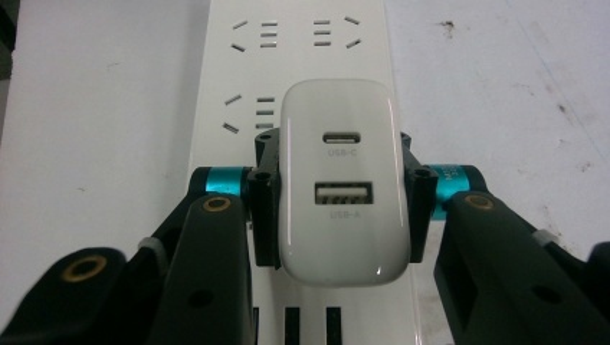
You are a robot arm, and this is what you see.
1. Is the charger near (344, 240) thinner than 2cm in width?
No.
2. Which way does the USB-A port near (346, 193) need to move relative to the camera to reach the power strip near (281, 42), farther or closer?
Farther.
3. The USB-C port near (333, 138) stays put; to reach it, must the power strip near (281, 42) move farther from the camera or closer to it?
Closer.
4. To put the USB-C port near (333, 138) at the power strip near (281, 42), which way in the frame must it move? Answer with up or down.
Up.
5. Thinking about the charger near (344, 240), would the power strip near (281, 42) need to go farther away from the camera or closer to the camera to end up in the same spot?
Closer.
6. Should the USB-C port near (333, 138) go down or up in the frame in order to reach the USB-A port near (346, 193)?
Down.
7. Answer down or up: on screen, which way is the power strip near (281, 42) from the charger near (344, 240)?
Up.
